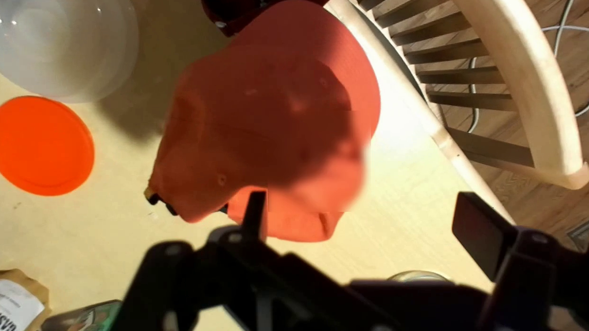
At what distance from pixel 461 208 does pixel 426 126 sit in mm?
400

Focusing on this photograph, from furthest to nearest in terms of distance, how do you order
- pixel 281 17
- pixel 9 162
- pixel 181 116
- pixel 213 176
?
1. pixel 9 162
2. pixel 281 17
3. pixel 181 116
4. pixel 213 176

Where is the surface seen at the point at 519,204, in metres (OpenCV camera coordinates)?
(0.953, 0.165, 1.471)

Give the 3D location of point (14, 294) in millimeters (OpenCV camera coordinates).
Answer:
(-445, 206, 554)

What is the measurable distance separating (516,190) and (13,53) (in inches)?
64.97

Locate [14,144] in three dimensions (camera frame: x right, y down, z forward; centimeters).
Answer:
(-42.1, -3.2, 52.3)

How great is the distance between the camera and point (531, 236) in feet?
0.382

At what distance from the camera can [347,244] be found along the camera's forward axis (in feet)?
1.945

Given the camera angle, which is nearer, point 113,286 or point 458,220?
point 458,220

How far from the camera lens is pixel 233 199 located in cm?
24.5

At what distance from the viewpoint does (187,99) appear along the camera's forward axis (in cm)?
25.5

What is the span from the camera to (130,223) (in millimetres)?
571

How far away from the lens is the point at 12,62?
442 millimetres

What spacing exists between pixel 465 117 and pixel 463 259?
90.6 centimetres

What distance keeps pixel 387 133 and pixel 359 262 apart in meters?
0.232

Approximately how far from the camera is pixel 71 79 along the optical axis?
1.506 ft

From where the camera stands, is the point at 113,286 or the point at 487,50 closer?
the point at 487,50

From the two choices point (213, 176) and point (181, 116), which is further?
point (181, 116)

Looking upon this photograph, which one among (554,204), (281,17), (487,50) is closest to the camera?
(281,17)

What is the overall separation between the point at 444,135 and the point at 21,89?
627mm

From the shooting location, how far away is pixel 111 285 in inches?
23.94

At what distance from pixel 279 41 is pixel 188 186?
0.160 meters

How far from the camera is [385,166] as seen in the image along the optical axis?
54.5 cm
